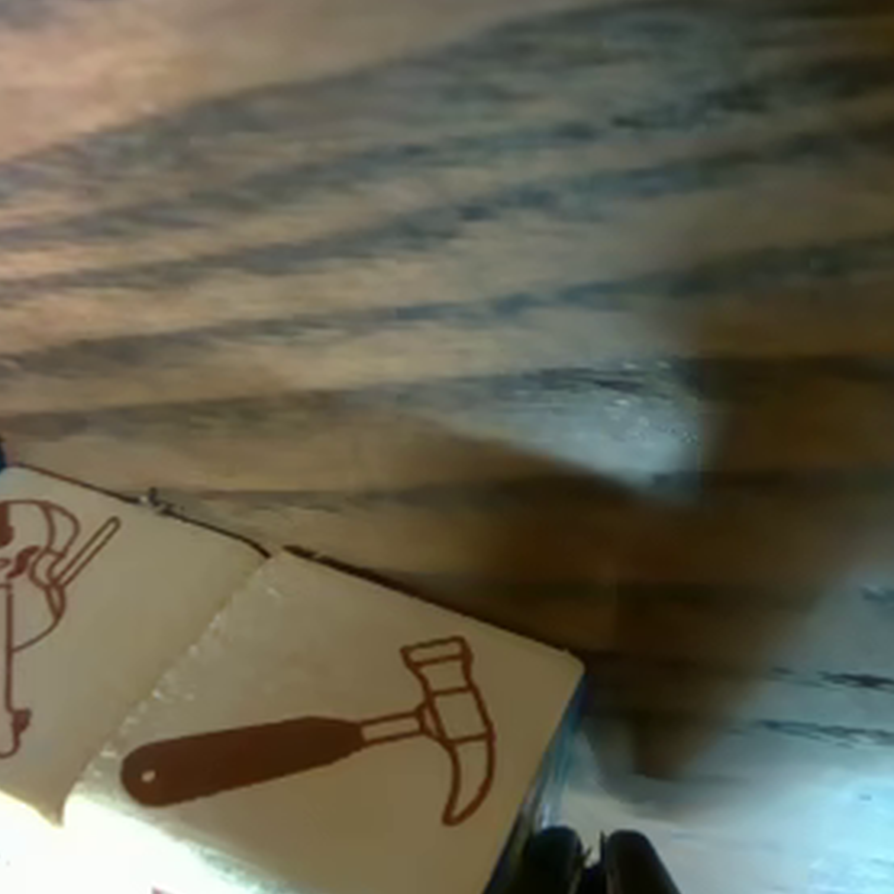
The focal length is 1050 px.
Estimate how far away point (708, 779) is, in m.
0.097
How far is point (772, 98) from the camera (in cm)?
6.0
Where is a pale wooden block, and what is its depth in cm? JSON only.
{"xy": [295, 802], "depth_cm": 7.5}
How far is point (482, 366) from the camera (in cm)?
7.7
